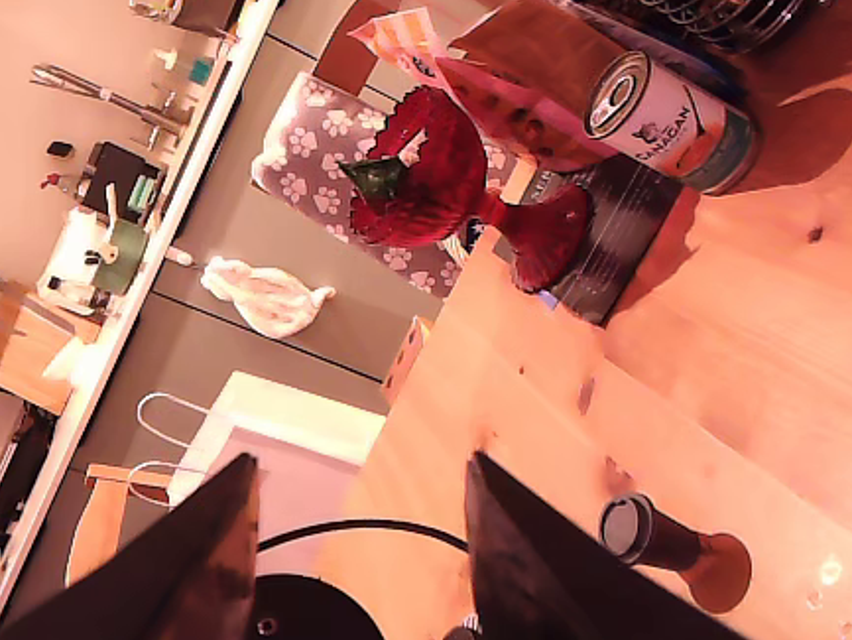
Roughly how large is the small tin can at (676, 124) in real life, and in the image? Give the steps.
Physical size: about 9.9 cm
Opposite edges: (597, 85), (752, 163)
Size in pixels = sqrt((752 - 597)^2 + (163 - 85)^2) = 174 px
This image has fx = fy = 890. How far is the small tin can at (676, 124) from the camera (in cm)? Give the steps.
Distance = focal length * physical size / size in pixels = 890 * 9.9 / 174 = 50.6 cm
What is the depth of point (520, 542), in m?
0.101
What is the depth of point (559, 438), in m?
0.592
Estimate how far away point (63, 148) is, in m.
2.256
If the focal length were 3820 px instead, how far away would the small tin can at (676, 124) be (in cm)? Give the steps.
Distance = focal length * physical size / size in pixels = 3820 * 9.9 / 174 = 217.3 cm
